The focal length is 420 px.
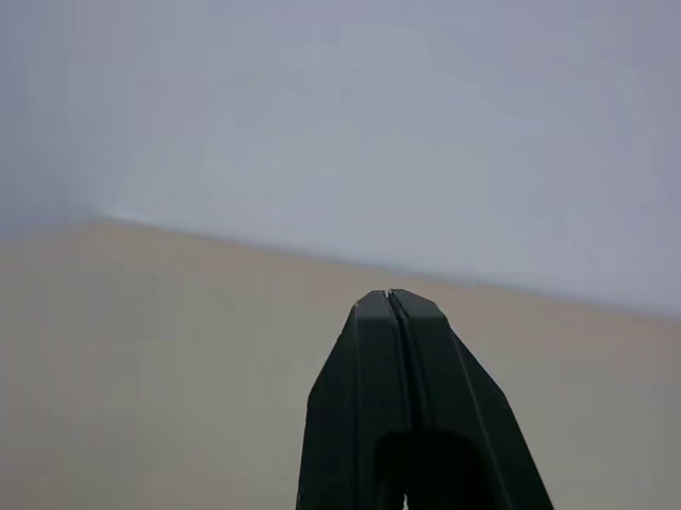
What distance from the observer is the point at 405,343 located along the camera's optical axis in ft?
0.241

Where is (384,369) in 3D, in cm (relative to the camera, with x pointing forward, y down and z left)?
(6.8, 1.9, -0.8)

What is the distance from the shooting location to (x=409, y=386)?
67mm

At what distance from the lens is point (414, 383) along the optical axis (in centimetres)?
6.7

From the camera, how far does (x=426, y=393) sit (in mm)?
64

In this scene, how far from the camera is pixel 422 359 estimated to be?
69 mm

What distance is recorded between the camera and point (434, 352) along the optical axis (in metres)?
0.071

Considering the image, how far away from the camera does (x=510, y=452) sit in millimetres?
60

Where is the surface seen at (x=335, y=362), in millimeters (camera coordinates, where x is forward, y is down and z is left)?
(73, 19, 0)

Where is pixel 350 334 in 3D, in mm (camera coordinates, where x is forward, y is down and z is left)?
(77, 15, -3)

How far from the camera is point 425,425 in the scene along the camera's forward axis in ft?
0.201

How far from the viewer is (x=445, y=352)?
0.071 meters

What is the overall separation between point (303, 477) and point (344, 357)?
2.1 centimetres
